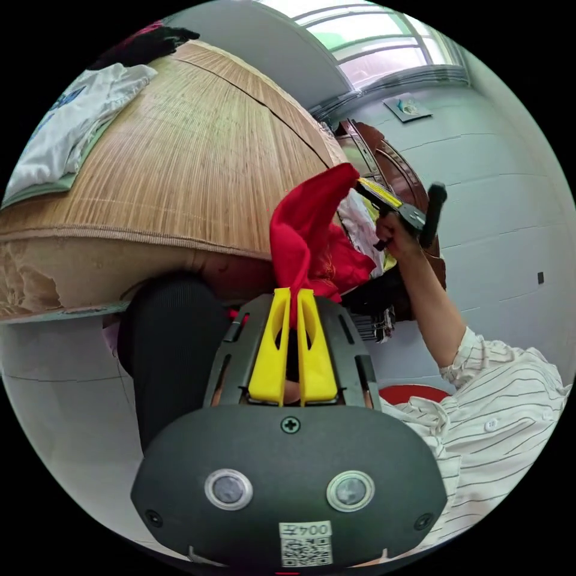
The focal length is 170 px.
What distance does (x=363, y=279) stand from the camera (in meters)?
0.69

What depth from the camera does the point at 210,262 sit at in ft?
0.74

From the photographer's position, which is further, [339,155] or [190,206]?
[339,155]

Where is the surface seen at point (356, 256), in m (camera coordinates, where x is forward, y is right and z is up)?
(0.694, 0.280, 0.155)

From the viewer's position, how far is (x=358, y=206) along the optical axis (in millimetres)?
658

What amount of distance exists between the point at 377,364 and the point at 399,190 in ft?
5.42

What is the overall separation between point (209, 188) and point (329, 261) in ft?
1.18

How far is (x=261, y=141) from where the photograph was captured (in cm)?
36.5

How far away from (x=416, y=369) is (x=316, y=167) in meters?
1.74

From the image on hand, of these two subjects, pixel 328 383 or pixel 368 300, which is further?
pixel 368 300

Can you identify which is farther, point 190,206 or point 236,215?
point 236,215

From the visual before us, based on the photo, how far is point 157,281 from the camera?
17.9 centimetres

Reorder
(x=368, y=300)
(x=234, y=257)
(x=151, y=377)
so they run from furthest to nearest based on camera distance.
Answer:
(x=368, y=300) > (x=234, y=257) > (x=151, y=377)

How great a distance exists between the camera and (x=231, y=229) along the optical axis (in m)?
0.24

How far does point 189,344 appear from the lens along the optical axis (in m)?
0.17

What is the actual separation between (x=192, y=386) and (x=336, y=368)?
169 millimetres

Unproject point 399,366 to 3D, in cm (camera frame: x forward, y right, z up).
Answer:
(129.5, 100.1, -69.2)

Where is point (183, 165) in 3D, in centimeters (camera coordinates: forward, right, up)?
(18.4, -16.6, 19.6)

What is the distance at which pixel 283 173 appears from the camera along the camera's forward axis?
413 millimetres

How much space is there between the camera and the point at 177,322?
0.17 metres

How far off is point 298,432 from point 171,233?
0.742 feet

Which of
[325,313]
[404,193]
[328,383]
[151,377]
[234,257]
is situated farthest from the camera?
[404,193]

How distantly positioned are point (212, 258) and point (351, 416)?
0.779 feet
